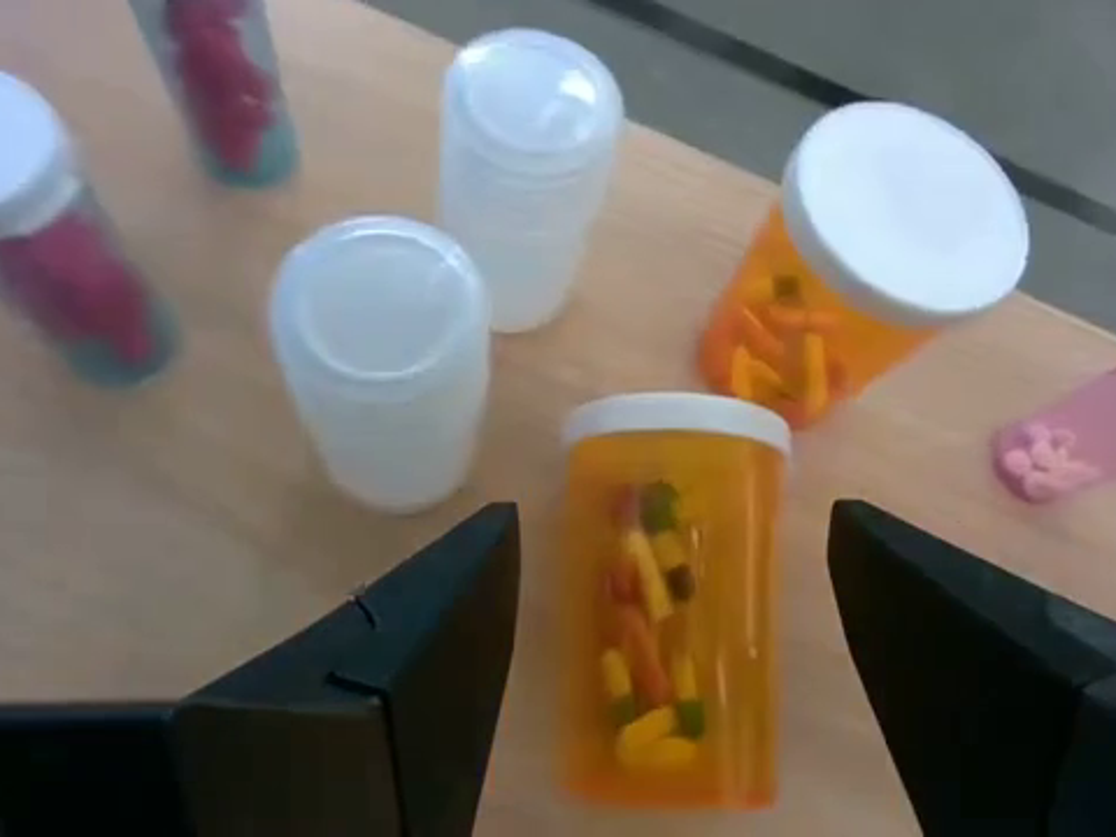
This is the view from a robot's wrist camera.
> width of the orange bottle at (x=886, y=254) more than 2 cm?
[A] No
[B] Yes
[B] Yes
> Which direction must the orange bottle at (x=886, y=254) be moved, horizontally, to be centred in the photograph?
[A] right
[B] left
[B] left
